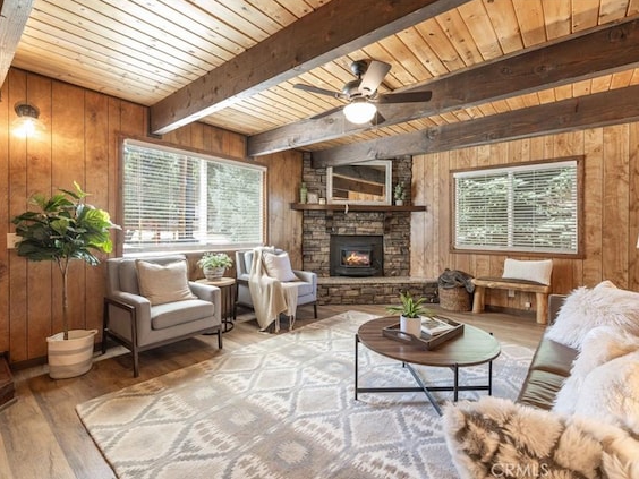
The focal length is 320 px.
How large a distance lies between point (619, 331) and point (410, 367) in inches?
60.6

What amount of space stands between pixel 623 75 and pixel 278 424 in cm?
398

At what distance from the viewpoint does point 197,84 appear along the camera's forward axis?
2938 mm

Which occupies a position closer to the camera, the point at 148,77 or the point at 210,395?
the point at 210,395

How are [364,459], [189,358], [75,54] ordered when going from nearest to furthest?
[364,459] → [75,54] → [189,358]

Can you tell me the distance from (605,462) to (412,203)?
5.29 metres

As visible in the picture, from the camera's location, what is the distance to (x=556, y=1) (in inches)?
73.3

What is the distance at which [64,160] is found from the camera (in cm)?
309

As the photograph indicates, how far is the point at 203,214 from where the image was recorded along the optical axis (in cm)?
429

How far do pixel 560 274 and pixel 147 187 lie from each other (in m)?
5.43

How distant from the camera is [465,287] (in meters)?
4.77

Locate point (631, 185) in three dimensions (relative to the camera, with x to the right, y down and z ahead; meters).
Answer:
(3.87, -0.67, 3.83)

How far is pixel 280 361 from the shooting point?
2.98 metres

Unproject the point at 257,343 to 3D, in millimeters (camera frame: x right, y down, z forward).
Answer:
(-657, 1119, 3470)

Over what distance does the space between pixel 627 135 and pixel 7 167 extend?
21.5ft

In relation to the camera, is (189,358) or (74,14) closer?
(74,14)

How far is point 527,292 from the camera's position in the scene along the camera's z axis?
4515mm

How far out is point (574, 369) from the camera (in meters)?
1.33

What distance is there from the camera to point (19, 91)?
2.83 meters

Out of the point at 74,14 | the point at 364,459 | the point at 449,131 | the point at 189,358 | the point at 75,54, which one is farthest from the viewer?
the point at 449,131

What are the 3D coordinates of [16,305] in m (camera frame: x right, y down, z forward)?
(-2.61, 0.57, 2.87)

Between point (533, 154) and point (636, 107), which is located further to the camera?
point (533, 154)

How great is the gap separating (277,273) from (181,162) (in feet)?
6.01
